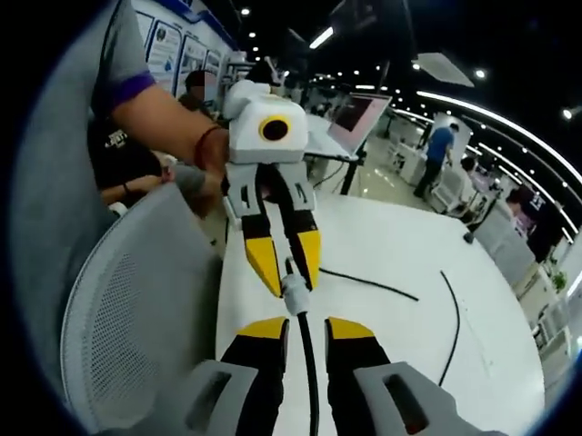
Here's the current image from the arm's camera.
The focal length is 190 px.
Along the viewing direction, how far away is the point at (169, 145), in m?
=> 0.225 m.
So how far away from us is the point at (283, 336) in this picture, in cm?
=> 8.1 cm.
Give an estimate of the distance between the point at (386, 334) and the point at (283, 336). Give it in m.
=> 0.305 m.
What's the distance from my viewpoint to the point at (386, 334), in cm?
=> 29.0 cm.
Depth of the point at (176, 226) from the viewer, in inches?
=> 9.9 in.
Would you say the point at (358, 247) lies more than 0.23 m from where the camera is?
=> Yes.
